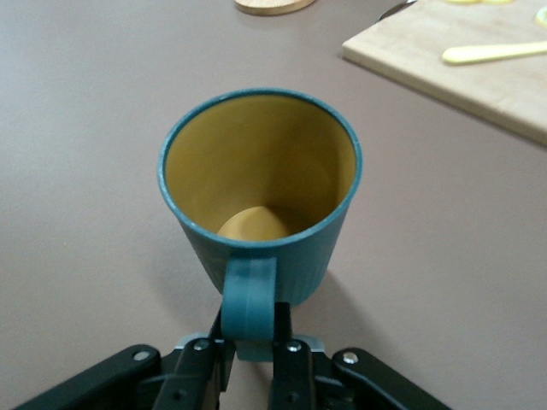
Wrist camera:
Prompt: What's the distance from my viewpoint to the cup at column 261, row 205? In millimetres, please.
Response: Around 211 millimetres.

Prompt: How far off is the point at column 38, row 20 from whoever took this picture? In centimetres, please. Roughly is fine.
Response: 58 centimetres from the camera.

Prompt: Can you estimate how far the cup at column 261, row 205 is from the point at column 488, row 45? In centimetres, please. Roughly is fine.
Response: Roughly 33 centimetres in a straight line.

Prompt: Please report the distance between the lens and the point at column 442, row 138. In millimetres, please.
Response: 297 millimetres.

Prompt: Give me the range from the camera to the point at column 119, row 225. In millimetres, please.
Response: Roughly 279 millimetres from the viewpoint.

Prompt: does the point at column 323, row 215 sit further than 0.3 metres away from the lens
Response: Nope

